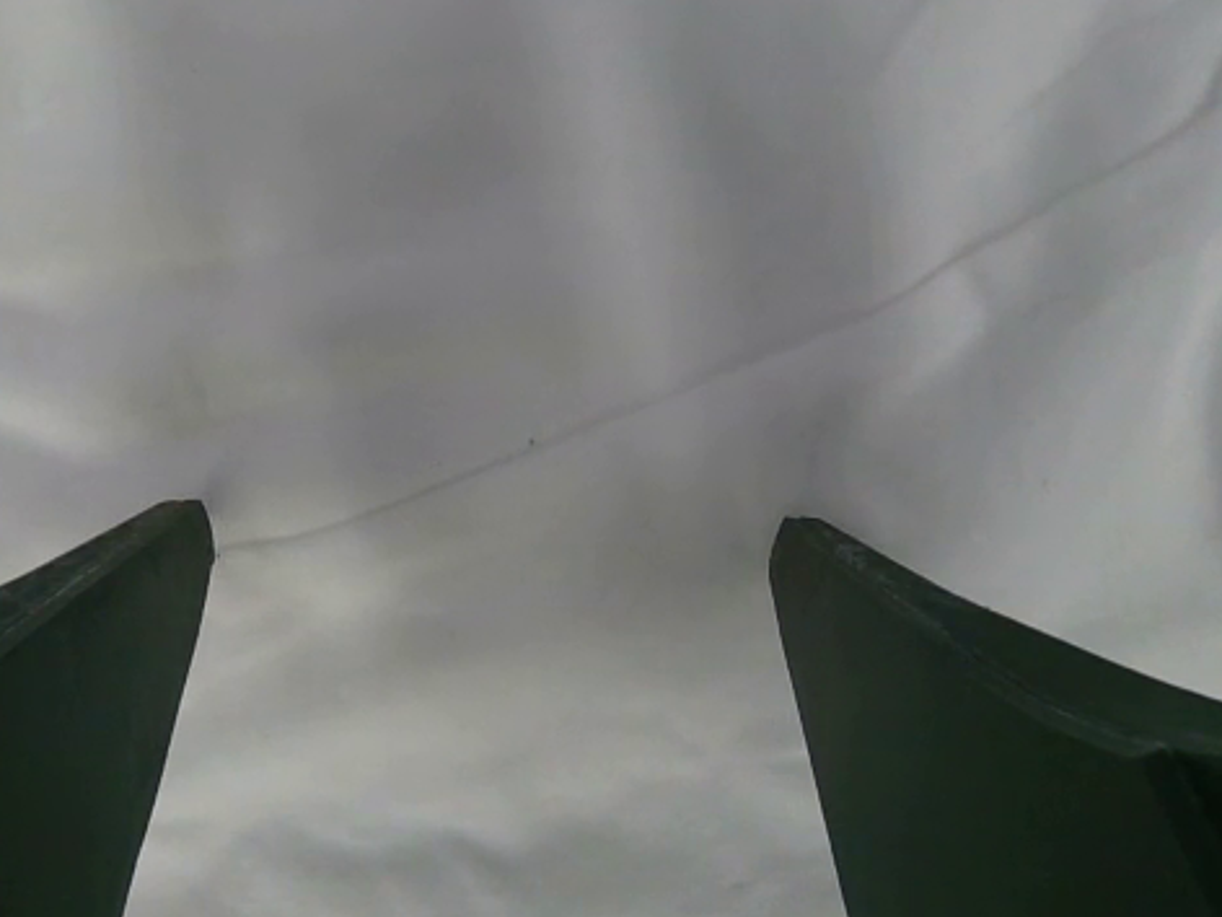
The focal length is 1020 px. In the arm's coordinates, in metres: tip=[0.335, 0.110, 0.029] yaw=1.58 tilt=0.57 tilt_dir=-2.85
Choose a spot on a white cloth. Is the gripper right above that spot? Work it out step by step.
White cloth: at (526, 198)
Spot straight below the gripper: (502, 500)
Offset right in the picture ≈ 0.003 m
Offset up in the picture ≈ 0.048 m
Picture right, in the arm's axes = (cos(yaw), sin(yaw)) = (cos(1.58), sin(1.58)) = (-0.009, 1.000)
Picture up, in the arm's axes = (-sin(yaw), cos(yaw)) = (-1.000, -0.009)
Move = offset right × picture right + offset up × picture up = 0.003 × (-0.009, 1.000) + 0.048 × (-1.000, -0.009) = (-0.048, 0.003) m
Target = tip + move = (0.335, 0.110) + (-0.048, 0.003) = (0.287, 0.113) m
Length of the move = √((-0.048)² + 0.003²) = 0.048 m
Lined up (within 0.02 m)? 0.048 ≥ 0.02, so no
